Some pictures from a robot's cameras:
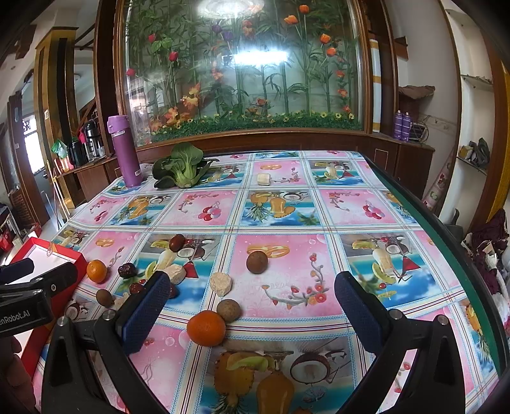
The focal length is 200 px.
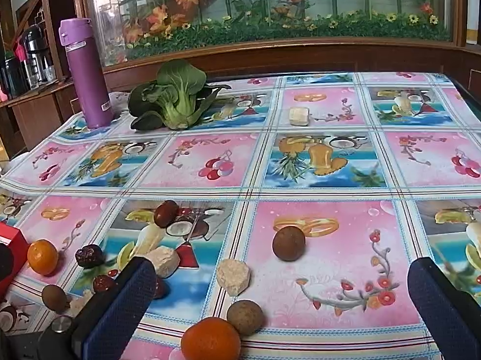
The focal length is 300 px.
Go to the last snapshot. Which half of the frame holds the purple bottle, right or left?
left
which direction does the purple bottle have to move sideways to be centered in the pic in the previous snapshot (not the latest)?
right
